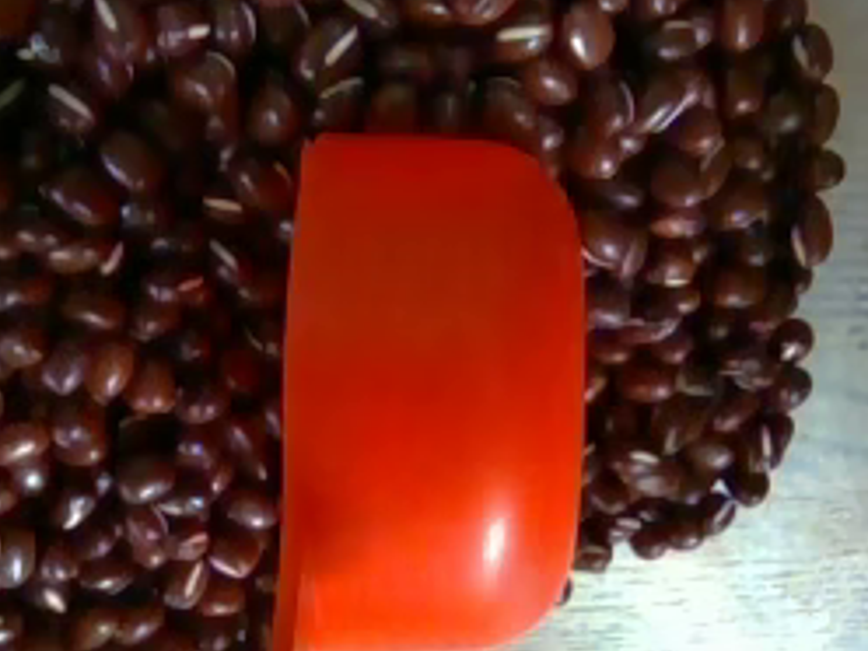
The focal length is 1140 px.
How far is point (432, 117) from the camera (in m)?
0.124
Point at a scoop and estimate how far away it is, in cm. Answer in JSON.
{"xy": [435, 334], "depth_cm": 10.8}
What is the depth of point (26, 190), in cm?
11.5
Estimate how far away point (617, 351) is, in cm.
14.4
